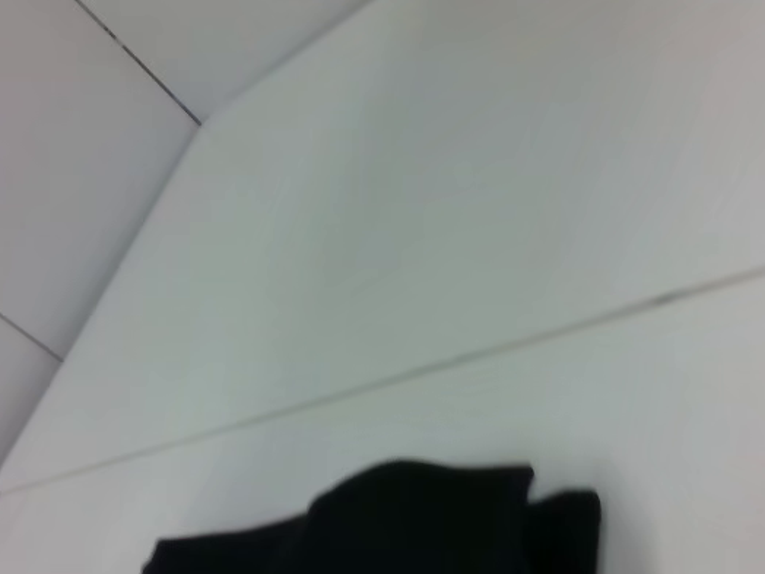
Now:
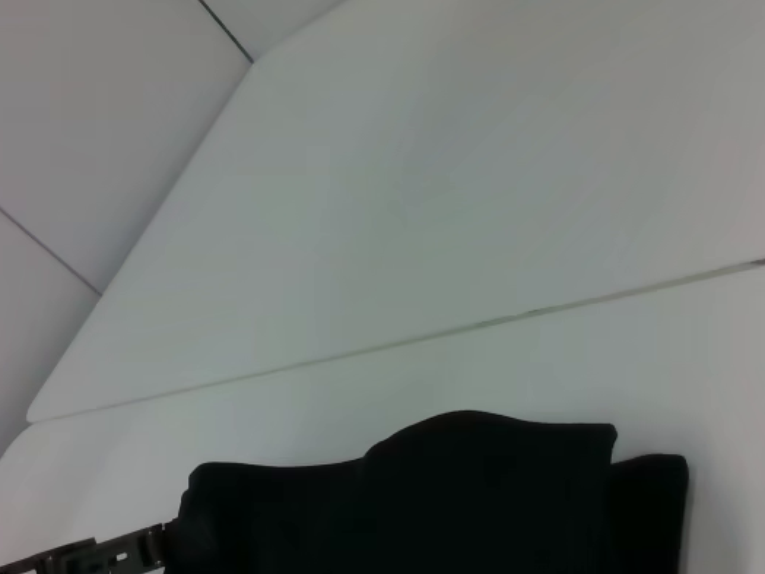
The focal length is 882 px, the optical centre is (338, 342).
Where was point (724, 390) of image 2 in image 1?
[631, 425]
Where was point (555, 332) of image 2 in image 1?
[482, 377]
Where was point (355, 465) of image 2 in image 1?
[298, 523]
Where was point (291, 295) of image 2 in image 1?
[241, 353]
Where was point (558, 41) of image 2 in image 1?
[478, 97]
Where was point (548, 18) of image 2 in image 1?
[469, 75]
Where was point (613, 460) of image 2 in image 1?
[531, 500]
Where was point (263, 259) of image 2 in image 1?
[215, 318]
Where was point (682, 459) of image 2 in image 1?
[594, 494]
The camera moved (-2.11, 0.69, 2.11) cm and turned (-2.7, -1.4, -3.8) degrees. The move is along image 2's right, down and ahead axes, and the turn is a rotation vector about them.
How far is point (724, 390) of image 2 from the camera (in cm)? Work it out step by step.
Match in image 1: (631, 425)
Lens distortion: small
Corrected for the turn = (631, 425) rotated by (2.7, 1.4, 3.8) degrees = (649, 404)
Disparity in x = 649 - 724 = -75 px
Pixels from centre = 649 - 338 = 311 px
Depth = (focal length * move right - pixels from centre * move ahead) / disparity = (882 * (-2.11) - 311 * 2.11) / (-75) = (-1861.02 - 656.21) / (-75) = -2517.23 / (-75) = 33.6 cm
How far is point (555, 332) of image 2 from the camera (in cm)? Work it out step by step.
Match in image 1: (482, 377)
Lens distortion: small
Corrected for the turn = (482, 377) rotated by (2.7, 1.4, 3.8) degrees = (503, 346)
Disparity in x = 503 - 555 = -52 px
Pixels from centre = 503 - 338 = 165 px
Depth = (focal length * move right - pixels from centre * move ahead) / disparity = (882 * (-2.11) - 165 * 2.11) / (-52) = (-1861.02 - 348.15) / (-52) = -2209.17 / (-52) = 42.5 cm
